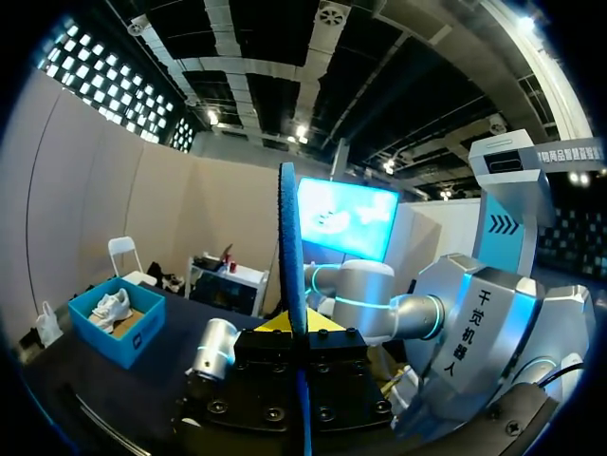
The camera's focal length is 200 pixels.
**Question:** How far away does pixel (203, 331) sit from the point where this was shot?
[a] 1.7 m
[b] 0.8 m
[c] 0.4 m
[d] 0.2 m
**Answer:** b

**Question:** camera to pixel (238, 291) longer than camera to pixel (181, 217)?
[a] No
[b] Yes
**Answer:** a

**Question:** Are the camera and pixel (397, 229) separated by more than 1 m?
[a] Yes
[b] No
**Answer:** a

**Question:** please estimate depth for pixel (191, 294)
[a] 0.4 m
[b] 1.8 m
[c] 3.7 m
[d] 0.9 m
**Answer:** b

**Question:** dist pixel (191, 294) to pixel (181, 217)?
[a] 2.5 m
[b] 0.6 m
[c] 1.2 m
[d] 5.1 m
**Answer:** c

